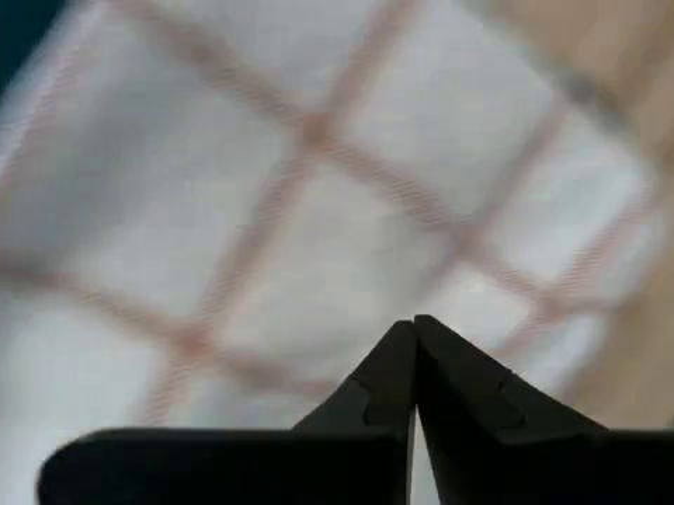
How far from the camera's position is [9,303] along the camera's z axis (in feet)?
0.56

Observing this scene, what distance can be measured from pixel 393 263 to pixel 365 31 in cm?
8.8

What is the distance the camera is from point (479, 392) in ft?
0.22

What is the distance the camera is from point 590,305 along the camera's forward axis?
206mm

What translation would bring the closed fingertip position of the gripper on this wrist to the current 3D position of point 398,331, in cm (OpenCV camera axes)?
(-0.6, -0.4, -1.4)

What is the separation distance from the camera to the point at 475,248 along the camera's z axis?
0.625 ft

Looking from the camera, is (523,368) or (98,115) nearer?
(98,115)

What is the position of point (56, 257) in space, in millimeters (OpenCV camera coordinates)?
(-99, 2, 169)

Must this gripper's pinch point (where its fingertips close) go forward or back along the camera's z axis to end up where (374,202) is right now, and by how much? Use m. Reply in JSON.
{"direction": "forward", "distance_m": 0.072}

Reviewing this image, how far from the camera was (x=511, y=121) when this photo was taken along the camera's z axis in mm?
179

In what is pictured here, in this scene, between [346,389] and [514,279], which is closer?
[346,389]

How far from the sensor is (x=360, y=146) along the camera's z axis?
0.571ft

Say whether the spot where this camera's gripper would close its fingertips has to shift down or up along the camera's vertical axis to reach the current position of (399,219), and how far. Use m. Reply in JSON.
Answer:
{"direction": "up", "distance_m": 0.034}

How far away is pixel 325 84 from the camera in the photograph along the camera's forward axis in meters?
0.17

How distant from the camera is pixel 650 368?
22.0 centimetres

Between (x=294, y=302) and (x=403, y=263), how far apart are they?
0.05m

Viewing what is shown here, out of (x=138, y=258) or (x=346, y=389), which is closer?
(x=346, y=389)

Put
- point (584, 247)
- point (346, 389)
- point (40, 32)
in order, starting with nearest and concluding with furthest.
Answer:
point (346, 389) → point (40, 32) → point (584, 247)

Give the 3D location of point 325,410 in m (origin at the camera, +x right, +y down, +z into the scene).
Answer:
(-0.001, 0.021, 0.062)

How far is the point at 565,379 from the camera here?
21.4 cm

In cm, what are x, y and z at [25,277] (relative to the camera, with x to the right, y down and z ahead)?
(-11.0, 0.9, 17.0)

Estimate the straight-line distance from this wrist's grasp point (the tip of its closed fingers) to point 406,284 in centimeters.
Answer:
8.3

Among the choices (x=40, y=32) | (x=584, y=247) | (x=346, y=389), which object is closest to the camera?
(x=346, y=389)

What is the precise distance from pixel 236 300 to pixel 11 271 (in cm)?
7.7

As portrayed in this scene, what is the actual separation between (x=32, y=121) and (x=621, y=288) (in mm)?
249

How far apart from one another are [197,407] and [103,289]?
0.197 ft

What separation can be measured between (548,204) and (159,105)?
0.16 metres
